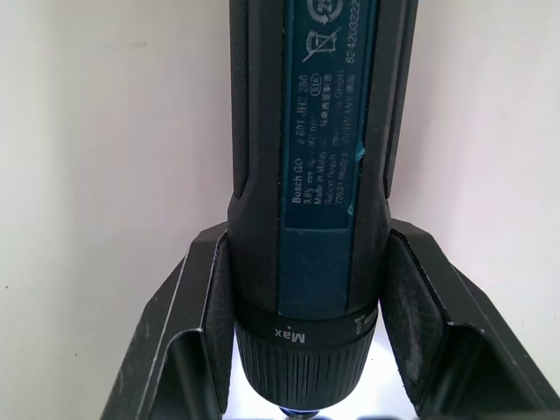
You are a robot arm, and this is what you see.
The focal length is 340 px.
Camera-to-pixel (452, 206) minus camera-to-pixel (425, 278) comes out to 1.8 in.
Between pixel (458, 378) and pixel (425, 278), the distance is 0.7 in.
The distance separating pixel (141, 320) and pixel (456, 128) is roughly 3.8 in.
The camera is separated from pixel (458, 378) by 2.4 in.
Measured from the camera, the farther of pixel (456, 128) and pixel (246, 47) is pixel (456, 128).
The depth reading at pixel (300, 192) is 2.6 in.
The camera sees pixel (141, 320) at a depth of 2.4 in.
